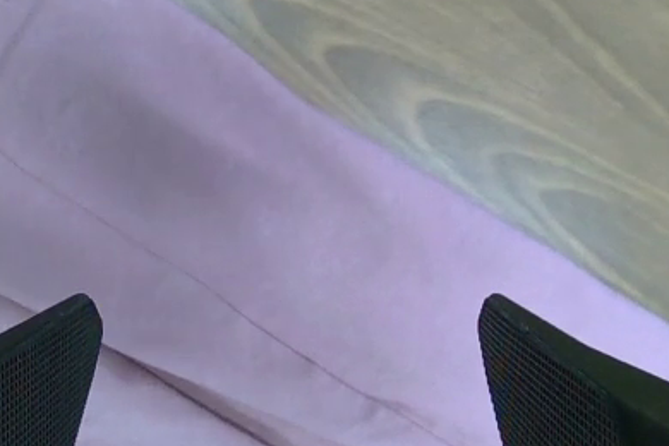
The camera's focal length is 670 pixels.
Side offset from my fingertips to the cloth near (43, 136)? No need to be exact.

70 mm left

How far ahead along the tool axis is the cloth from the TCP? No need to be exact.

61 mm

